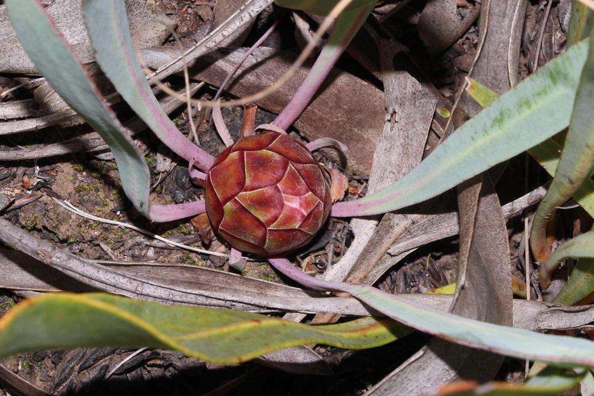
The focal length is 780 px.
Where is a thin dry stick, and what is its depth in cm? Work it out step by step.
Position in the image: (134, 228)
Opposite edges: (53, 200), (228, 256)
Apparent size = √((228 - 53)² + (256 - 200)²) = 184 px
Real size ≈ 6.1 cm
Distance = focal length · real size / apparent size = 780 · 6.1 / 184 = 25.9 cm
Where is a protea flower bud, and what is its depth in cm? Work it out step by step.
Position in the image: (267, 194)
Opposite edges: (205, 185), (329, 204)
Apparent size = √((329 - 205)² + (204 - 185)²) = 125 px
Real size ≈ 3.8 cm
Distance = focal length · real size / apparent size = 780 · 3.8 / 125 = 23.7 cm
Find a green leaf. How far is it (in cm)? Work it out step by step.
Position in the image: (487, 138)
Opposite edges: (332, 214), (585, 59)
Apparent size = √((585 - 332)² + (214 - 59)²) = 297 px
Real size ≈ 7.9 cm
Distance = focal length · real size / apparent size = 780 · 7.9 / 297 = 20.7 cm
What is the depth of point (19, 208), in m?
0.262
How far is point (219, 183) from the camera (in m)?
0.237
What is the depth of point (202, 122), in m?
0.276
